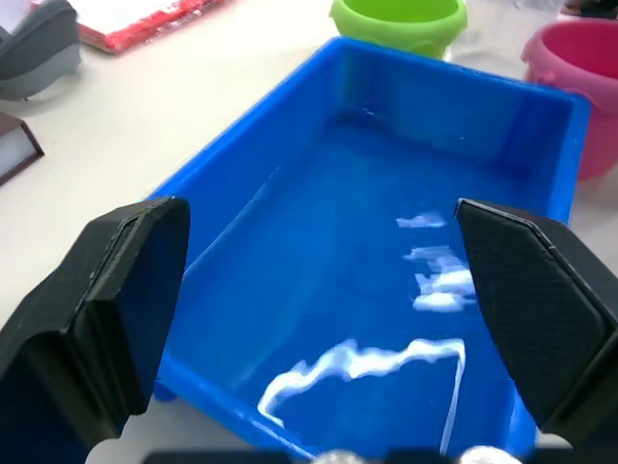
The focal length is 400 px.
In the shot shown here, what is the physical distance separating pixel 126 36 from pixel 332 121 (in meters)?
0.304

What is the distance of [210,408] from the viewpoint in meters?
0.146

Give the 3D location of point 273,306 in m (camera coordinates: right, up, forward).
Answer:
(-0.022, -0.045, 0.240)

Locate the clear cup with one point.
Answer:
(512, 2)

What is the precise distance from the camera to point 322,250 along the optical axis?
26.8 cm

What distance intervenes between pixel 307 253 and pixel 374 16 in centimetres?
27.0

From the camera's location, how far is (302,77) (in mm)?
285

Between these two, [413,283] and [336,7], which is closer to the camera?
[413,283]

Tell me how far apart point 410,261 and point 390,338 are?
5.7 cm

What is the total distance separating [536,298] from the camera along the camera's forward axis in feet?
0.225

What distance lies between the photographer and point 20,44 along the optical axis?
13.95 inches

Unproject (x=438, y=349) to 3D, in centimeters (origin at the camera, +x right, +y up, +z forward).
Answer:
(7.1, -6.4, 21.9)

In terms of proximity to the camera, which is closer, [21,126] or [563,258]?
[563,258]

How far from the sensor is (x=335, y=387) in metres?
0.208

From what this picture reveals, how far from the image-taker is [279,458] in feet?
0.157

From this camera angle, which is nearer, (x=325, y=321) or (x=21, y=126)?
(x=325, y=321)

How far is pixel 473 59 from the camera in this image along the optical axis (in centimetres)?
42.5
